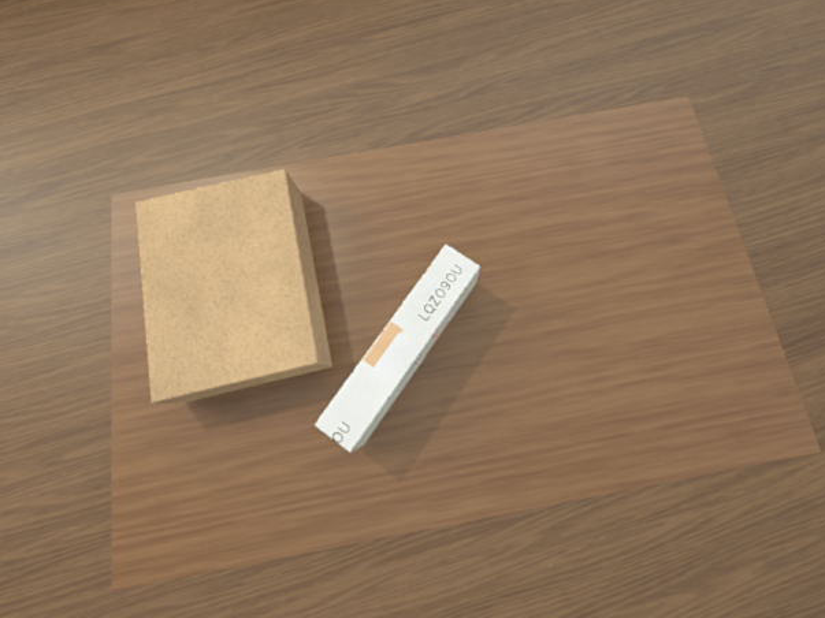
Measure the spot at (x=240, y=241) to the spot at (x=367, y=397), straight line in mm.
approximately 151 mm
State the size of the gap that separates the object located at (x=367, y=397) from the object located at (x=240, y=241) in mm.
approximately 25 mm
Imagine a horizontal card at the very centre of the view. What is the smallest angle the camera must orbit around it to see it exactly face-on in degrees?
approximately 12°
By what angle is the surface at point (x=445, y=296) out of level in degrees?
approximately 0°
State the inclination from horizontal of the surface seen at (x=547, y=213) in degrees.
approximately 0°
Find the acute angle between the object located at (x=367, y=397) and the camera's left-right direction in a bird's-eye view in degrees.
approximately 55°
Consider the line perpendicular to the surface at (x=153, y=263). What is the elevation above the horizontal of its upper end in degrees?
approximately 90°
